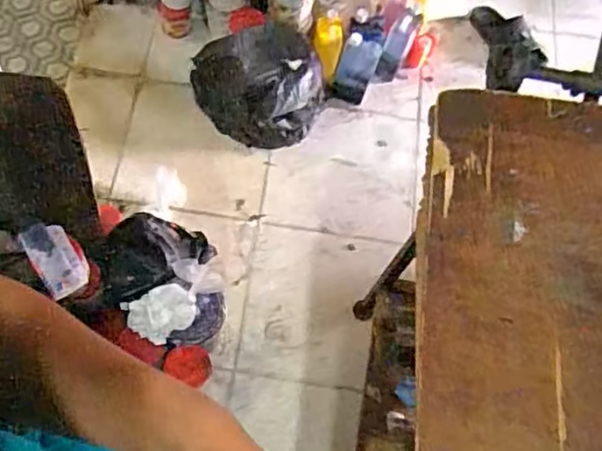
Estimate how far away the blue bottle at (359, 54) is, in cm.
172.3
